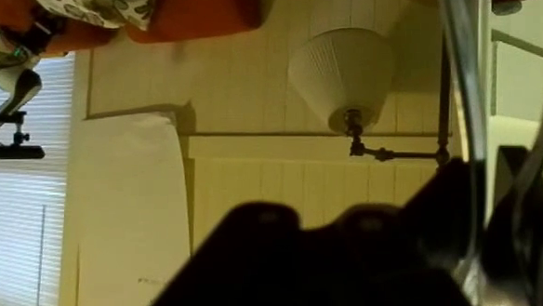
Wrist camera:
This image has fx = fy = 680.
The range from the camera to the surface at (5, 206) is 10.5 feet.
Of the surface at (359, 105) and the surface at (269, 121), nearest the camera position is the surface at (359, 105).
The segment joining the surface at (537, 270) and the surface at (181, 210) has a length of 7.4 feet.
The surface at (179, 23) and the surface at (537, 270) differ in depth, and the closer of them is the surface at (537, 270).
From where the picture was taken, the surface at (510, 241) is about 0.5 feet away.
